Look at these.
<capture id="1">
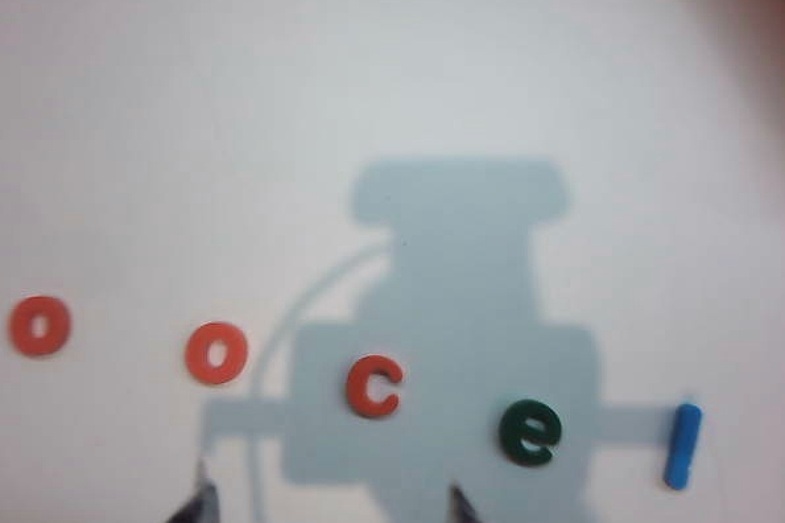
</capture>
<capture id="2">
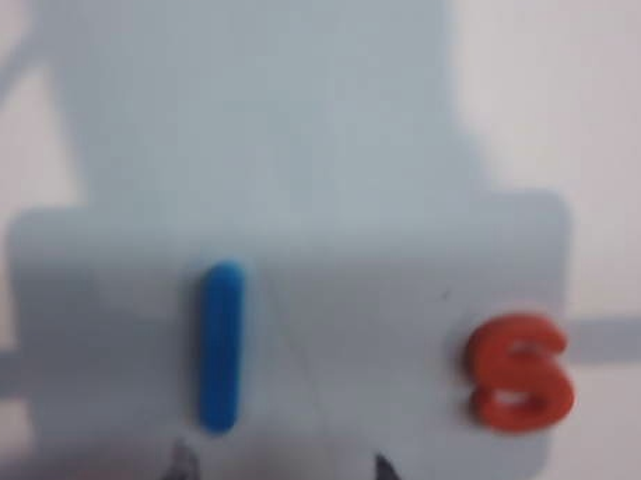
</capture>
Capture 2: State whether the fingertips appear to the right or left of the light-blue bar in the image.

right

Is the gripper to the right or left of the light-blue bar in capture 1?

left

